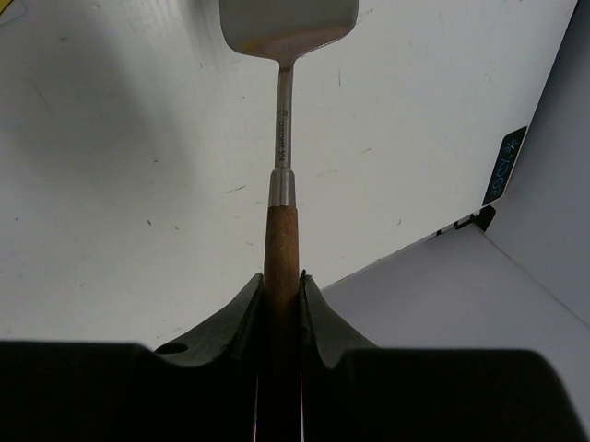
Prompt: Which one is more distant from the lens: the point at x=446, y=130 or the point at x=536, y=166?
Response: The point at x=536, y=166

Prompt: Range to the point at x=498, y=286? In inches, please. Round it. Don't use digits.
Response: Eighteen inches

Prompt: Give the depth of the point at x=321, y=104 relative to the camera. In inches, please. Round it. Don't use digits.
Response: Ten inches

Prompt: The point at x=413, y=71 or the point at x=308, y=267, farther from camera?
Response: The point at x=308, y=267

